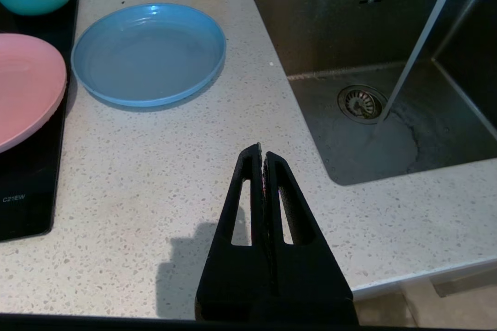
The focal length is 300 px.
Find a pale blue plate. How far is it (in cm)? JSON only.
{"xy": [149, 52], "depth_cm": 41.0}
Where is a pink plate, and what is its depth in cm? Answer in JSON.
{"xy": [0, 70], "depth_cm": 36.8}
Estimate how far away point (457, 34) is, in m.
0.677
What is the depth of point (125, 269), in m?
0.261
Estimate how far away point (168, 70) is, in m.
0.391
